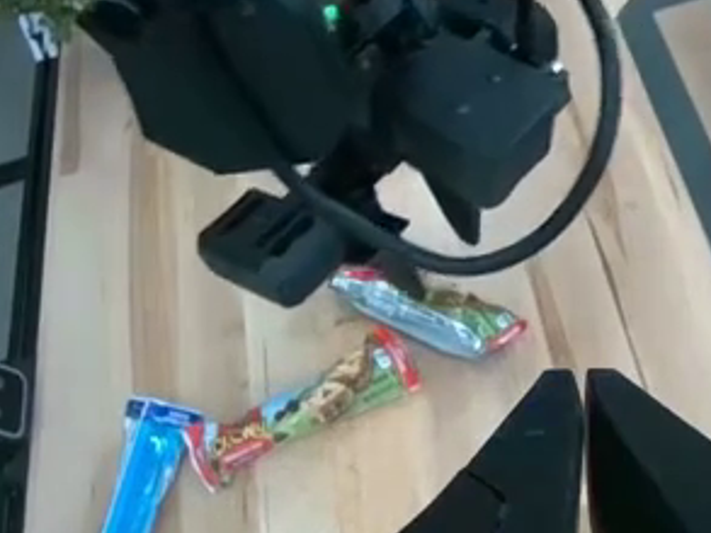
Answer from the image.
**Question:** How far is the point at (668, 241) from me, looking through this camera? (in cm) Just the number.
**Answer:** 43.8

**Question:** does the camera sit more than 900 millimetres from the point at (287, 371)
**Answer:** no

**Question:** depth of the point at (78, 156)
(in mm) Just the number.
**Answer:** 633

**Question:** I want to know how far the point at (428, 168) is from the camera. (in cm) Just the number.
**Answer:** 30.7

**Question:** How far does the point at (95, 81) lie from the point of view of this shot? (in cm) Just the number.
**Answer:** 67.0

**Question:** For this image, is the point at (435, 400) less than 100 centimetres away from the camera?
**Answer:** yes

